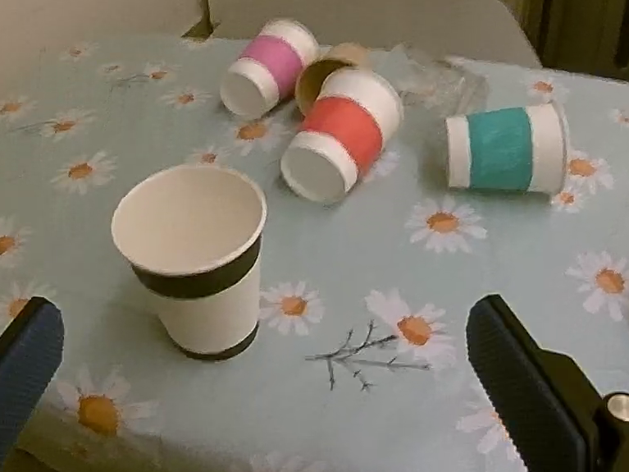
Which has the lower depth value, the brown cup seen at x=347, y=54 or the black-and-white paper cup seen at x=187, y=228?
The black-and-white paper cup

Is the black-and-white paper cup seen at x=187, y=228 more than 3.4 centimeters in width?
Yes

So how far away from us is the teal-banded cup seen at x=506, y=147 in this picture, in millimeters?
Around 332 millimeters

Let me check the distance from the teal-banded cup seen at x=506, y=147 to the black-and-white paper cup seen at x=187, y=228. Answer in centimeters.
Around 23.5 centimeters

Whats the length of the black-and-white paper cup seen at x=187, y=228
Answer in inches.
Around 3.9 inches

